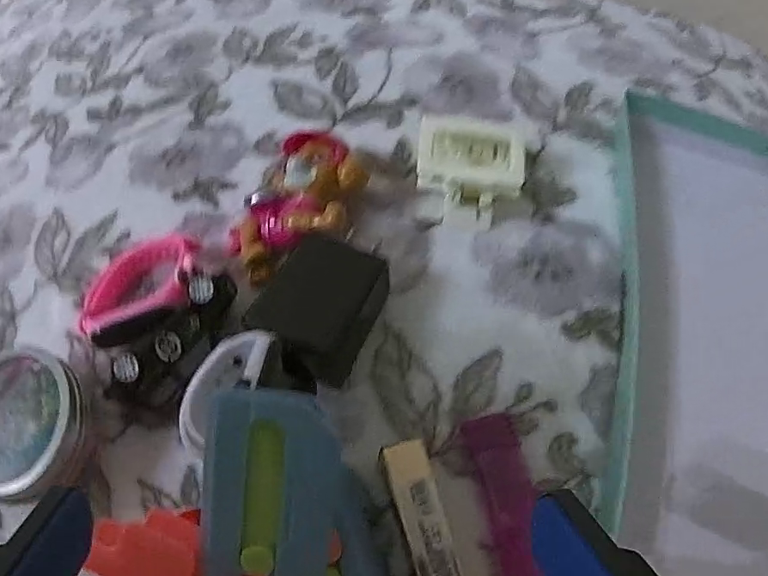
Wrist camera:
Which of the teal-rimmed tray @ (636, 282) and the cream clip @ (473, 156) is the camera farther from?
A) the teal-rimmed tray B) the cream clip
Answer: B)
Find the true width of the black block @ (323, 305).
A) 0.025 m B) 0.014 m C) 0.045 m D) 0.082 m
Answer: C)
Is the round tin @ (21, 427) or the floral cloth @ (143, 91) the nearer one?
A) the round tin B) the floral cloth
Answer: A)
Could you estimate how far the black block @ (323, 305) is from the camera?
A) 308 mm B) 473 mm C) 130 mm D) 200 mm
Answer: D)
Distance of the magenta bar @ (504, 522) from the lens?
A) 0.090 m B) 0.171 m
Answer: B)
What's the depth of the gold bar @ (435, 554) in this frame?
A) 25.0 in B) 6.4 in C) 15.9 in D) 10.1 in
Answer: B)
